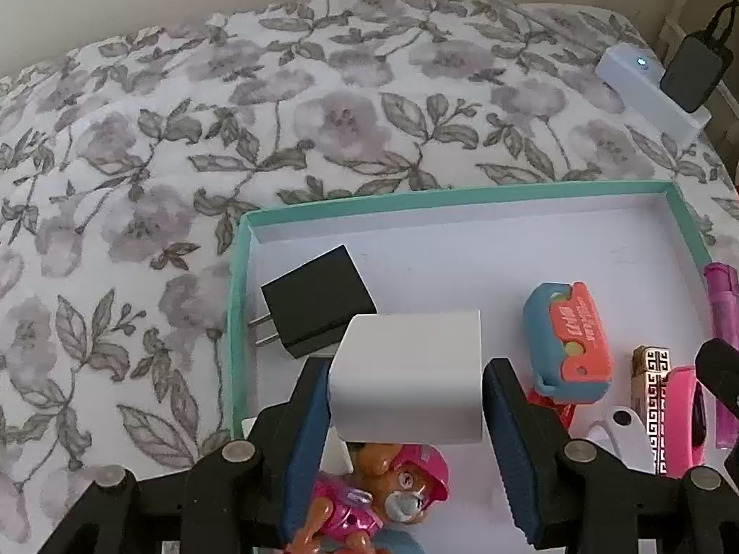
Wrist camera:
How wide is the white charger cube @ 403,374, for grasping purposes?
roughly 0.038 m

Would you say the white charger cube @ 403,374 or the floral blanket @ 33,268 is farther from the camera?
the floral blanket

distance the black plug adapter @ 698,64 and the floral blanket @ 33,268
roughly 0.561 m

